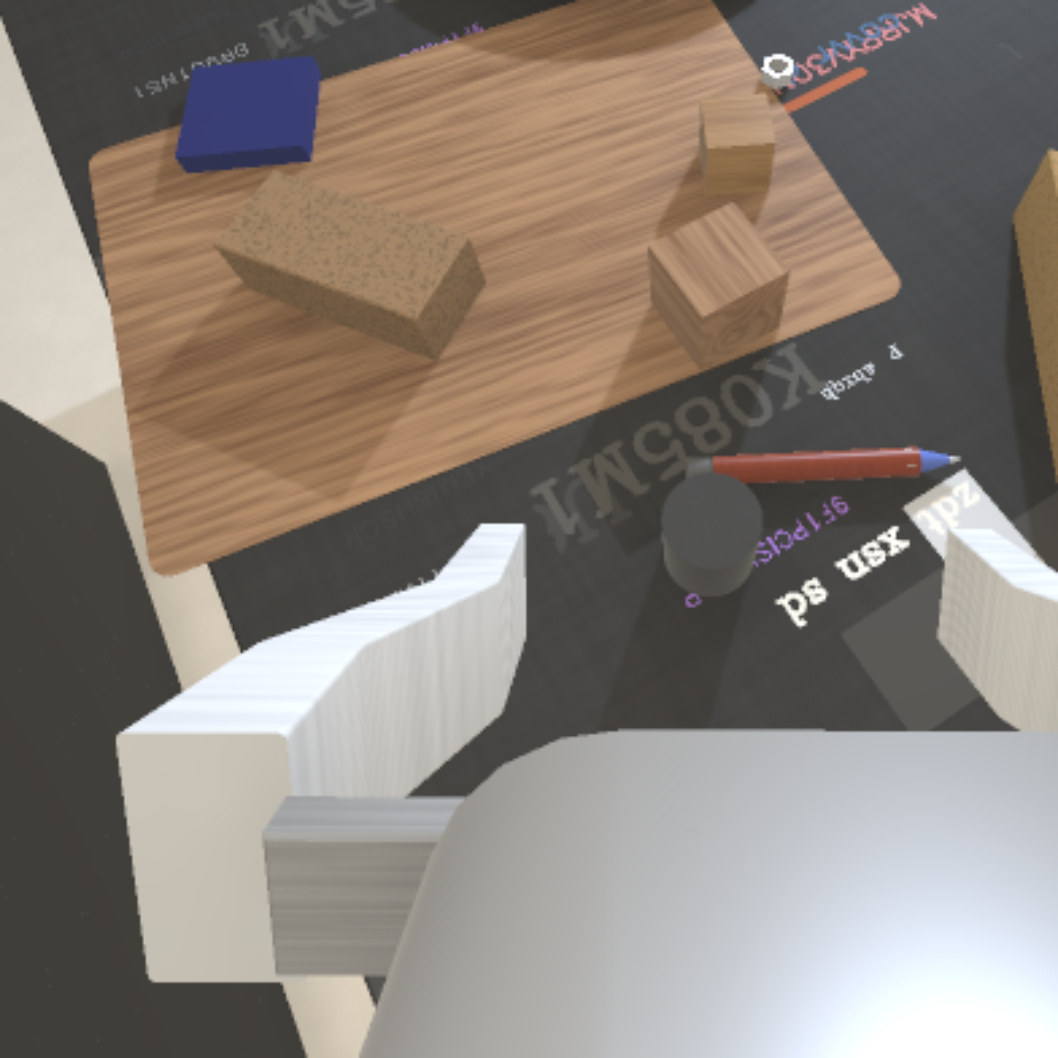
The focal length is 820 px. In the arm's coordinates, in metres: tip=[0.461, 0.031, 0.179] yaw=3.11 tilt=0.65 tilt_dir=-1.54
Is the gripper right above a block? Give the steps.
Block: at (716, 284)
Where the gripper would land if lowered vertically: (714, 680)
Offset right in the image ≈ 0.003 m
Offset up in the image ≈ 0.125 m
Image right, in the arm's axes = (cos(yaw), sin(yaw)) = (cos(3.11), sin(3.11)) = (-1.000, 0.032)
Image up, in the arm's axes = (-sin(yaw), cos(yaw)) = (-0.032, -1.000)
Move = offset right × image right + offset up × image up = 0.003 × (-1.000, 0.032) + 0.125 × (-0.032, -1.000) = (-0.007, -0.125) m
Goal = tip + move = (0.461, 0.031) + (-0.007, -0.125) = (0.454, -0.094) m
Length of the move = √((-0.007)² + (-0.125)²) = 0.125 m
Lined up (within 0.02 m)? 0.125 ≥ 0.02, so no
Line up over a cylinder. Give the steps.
Cylinder: at (711, 533)
Where the gripper would land if lowered vertically: (714, 680)
Offset right in the image ≈ -0.001 m
Offset up in the image ≈ 0.037 m
Image right, in the arm's axes = (cos(yaw), sin(yaw)) = (cos(3.11), sin(3.11)) = (-1.000, 0.032)
Image up, in the arm's axes = (-sin(yaw), cos(yaw)) = (-0.032, -1.000)
Move = offset right × image right + offset up × image up = -0.001 × (-1.000, 0.032) + 0.037 × (-0.032, -1.000) = (0.000, -0.037) m
Goal = tip + move = (0.461, 0.031) + (0.000, -0.037) = (0.461, -0.006) m
Length of the move = √(0.000² + (-0.037)²) = 0.037 m
Lined up before the move (within 0.02 m)? 0.037 ≥ 0.02, so no
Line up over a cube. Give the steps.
Cube: at (735, 144)
Where the gripper would land if lowered vertically: (714, 680)
Offset right in the image ≈ 0.014 m
Offset up in the image ≈ 0.198 m
Image right, in the arm's axes = (cos(yaw), sin(yaw)) = (cos(3.11), sin(3.11)) = (-1.000, 0.032)
Image up, in the arm's axes = (-sin(yaw), cos(yaw)) = (-0.032, -1.000)
Move = offset right × image right + offset up × image up = 0.014 × (-1.000, 0.032) + 0.198 × (-0.032, -1.000) = (-0.020, -0.198) m
Goal = tip + move = (0.461, 0.031) + (-0.020, -0.198) = (0.441, -0.167) m
Length of the move = √((-0.020)² + (-0.198)²) = 0.199 m
Lined up before the move (within 0.02 m)? 0.199 ≥ 0.02, so no
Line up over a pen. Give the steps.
Pen: at (821, 465)
Where the gripper would land if lowered vertically: (714, 680)
Offset right in the image ≈ 0.038 m
Offset up in the image ≈ 0.069 m
Image right, in the arm's axes = (cos(yaw), sin(yaw)) = (cos(3.11), sin(3.11)) = (-1.000, 0.032)
Image up, in the arm's axes = (-sin(yaw), cos(yaw)) = (-0.032, -1.000)
Move = offset right × image right + offset up × image up = 0.038 × (-1.000, 0.032) + 0.069 × (-0.032, -1.000) = (-0.040, -0.068) m
Goal = tip + move = (0.461, 0.031) + (-0.040, -0.068) = (0.421, -0.037) m
Length of the move = √((-0.040)² + (-0.068)²) = 0.079 m
Lined up before the move (within 0.02 m)? 0.079 ≥ 0.02, so no
